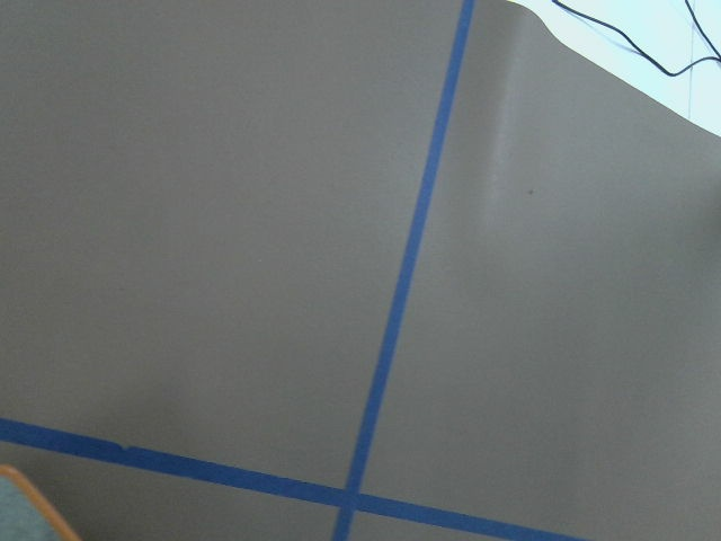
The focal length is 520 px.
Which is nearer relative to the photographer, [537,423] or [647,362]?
[537,423]

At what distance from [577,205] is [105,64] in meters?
0.35

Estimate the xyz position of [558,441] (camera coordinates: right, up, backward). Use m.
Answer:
(0.144, -0.123, -0.381)

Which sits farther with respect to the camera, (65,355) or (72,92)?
(72,92)

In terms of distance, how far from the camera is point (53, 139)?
281mm

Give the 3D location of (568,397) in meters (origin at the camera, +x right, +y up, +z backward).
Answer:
(0.156, -0.093, -0.392)

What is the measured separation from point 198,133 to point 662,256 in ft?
1.30

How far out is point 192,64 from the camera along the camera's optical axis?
31.9 cm

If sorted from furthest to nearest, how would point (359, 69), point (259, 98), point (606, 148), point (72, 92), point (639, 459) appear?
1. point (606, 148)
2. point (639, 459)
3. point (359, 69)
4. point (259, 98)
5. point (72, 92)

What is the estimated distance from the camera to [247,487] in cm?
29.1

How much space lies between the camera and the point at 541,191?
0.41 metres

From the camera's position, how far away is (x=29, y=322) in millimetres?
263

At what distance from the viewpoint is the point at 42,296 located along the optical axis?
26.7 centimetres

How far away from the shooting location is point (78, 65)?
0.29 m

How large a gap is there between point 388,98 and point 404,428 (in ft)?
0.74

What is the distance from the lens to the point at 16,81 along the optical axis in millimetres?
278

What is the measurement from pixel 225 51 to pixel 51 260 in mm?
164

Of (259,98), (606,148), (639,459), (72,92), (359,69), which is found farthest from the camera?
(606,148)

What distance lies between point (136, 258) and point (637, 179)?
41.4 cm

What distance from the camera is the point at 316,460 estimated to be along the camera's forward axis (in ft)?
1.01

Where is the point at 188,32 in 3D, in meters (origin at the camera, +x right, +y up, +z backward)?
(-0.106, 0.148, -0.321)

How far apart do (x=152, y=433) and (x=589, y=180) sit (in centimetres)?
37.9

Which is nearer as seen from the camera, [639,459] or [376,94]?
[376,94]
